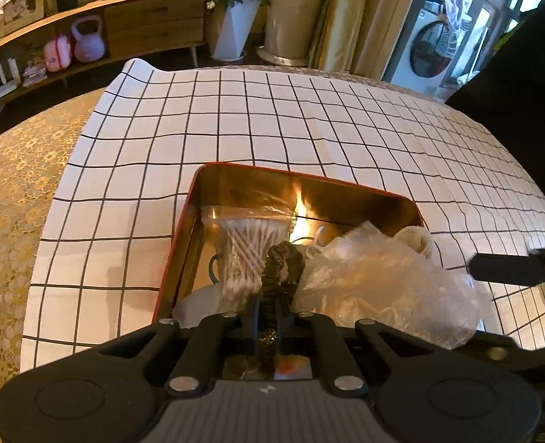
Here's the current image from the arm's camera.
Prompt: Where in the image do you see the black grid, and how far from the camera (in mm)? If it isn't there, say "not visible".
Response: (269, 116), 355 millimeters

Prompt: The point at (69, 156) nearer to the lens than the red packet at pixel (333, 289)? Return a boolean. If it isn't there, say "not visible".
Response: not visible

